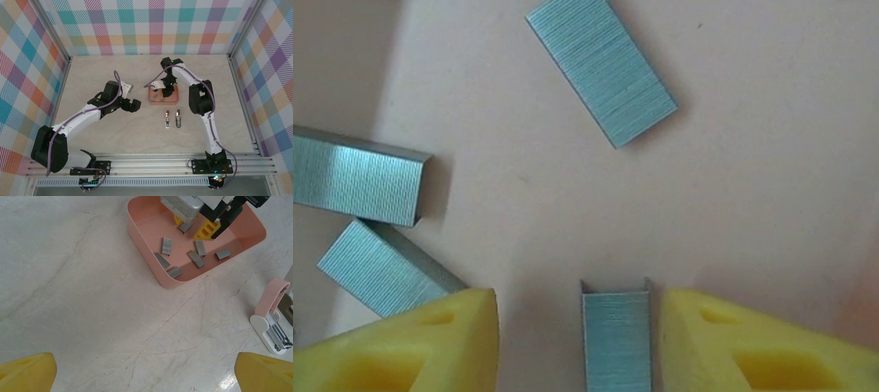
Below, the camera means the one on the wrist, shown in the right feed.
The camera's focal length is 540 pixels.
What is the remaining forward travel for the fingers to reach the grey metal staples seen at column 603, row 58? 1.5 cm
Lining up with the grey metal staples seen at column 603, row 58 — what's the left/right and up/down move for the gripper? 0.4 cm to the right, 4.2 cm up
